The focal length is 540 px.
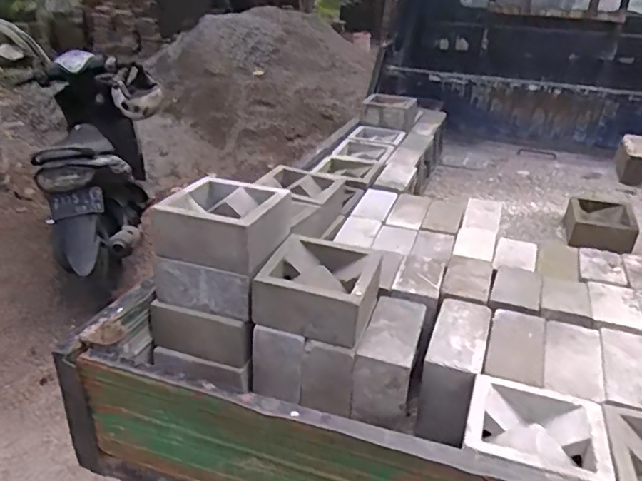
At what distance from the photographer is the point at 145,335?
3.480 ft

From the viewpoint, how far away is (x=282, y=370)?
102.8 cm

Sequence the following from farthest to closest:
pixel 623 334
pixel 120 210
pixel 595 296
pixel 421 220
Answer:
pixel 120 210, pixel 421 220, pixel 595 296, pixel 623 334

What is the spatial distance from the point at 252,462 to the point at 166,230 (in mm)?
424

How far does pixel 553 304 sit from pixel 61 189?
180.2 cm

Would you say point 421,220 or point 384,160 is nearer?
point 421,220

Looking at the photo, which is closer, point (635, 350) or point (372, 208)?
point (635, 350)

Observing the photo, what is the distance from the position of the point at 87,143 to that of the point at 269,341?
1.630 meters

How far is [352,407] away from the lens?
3.341 feet

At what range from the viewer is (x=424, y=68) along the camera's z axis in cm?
241.3

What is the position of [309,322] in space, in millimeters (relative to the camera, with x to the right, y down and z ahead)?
(-21, 147, 970)

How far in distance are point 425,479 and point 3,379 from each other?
70.91 inches

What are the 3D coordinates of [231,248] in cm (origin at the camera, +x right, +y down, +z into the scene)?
(-15.7, 1.5, 96.0)

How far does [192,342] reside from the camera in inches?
41.71

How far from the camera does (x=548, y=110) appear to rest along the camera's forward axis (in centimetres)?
236.8

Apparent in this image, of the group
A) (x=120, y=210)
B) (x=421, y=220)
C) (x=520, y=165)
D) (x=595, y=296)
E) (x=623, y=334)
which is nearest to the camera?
(x=623, y=334)

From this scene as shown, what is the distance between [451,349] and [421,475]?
293mm

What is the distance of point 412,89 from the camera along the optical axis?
2.469 meters

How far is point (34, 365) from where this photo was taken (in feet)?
6.668

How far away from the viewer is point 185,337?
1.061 metres

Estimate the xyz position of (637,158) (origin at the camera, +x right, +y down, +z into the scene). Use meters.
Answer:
(0.925, -0.239, 1.574)

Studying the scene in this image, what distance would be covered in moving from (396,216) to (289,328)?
0.635m
